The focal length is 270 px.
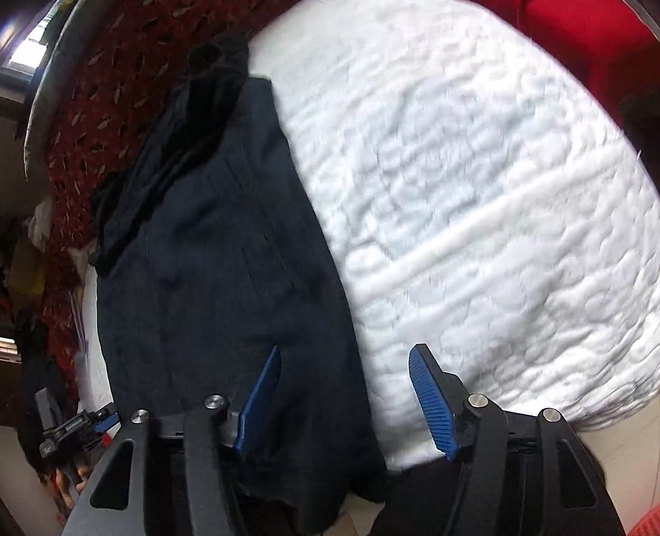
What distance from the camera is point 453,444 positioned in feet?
0.190

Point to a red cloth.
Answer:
(591, 25)

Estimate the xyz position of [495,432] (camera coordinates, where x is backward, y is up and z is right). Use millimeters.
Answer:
(-53, -45, 45)

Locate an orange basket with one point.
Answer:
(653, 526)

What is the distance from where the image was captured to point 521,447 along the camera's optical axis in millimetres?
51

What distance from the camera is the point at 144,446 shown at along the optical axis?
4.9 cm

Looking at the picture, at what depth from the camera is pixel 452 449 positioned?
58mm

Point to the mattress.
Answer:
(490, 196)

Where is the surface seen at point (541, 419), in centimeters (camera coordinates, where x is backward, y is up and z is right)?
(-5.3, -4.6, 6.4)

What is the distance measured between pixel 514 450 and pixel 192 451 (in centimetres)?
9.1

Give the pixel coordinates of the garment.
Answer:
(214,258)

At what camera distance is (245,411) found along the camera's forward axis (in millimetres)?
75

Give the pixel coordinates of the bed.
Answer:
(439, 168)

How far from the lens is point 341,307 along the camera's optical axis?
0.148m

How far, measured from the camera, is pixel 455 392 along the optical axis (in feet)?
0.249

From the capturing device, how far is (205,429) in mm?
60
